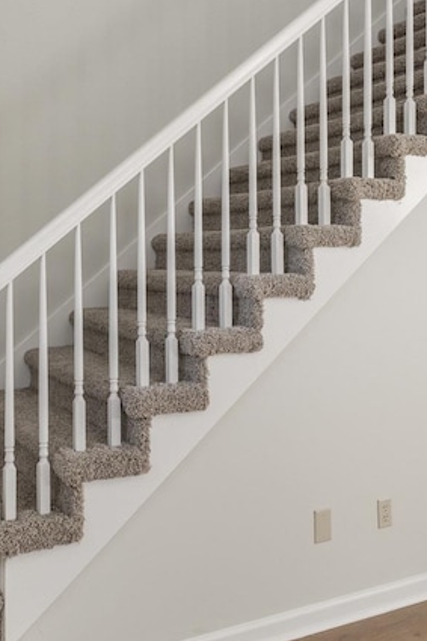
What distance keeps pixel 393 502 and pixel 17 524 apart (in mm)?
1557

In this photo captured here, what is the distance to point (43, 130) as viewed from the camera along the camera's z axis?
11.8 ft

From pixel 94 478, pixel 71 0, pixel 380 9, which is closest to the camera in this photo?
pixel 94 478

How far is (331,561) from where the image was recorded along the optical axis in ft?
10.2

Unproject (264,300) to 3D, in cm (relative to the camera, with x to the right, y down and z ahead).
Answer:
(17, -7, 277)

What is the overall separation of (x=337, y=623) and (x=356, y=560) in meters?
0.23

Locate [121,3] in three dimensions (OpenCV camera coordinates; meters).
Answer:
(-0.45, -1.54, 3.76)

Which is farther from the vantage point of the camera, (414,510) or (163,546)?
(414,510)

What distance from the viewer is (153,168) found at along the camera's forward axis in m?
3.90

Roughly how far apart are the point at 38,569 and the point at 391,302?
161 centimetres

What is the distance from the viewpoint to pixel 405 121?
126 inches

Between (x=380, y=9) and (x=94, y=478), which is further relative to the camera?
(x=380, y=9)

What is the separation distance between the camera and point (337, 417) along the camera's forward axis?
10.1ft

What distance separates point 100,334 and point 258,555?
1066mm

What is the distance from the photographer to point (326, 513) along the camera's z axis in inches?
122

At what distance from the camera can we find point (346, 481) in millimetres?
3132

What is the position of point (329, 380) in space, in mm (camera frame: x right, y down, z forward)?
(428, 214, 3036)

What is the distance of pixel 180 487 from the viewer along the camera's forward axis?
8.97ft

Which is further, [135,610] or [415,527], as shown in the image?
[415,527]

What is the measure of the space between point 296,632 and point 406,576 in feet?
1.83

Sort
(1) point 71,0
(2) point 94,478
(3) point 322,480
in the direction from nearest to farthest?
(2) point 94,478 < (3) point 322,480 < (1) point 71,0

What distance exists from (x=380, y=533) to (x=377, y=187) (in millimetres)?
1335

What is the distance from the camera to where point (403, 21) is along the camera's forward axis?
4.48 metres
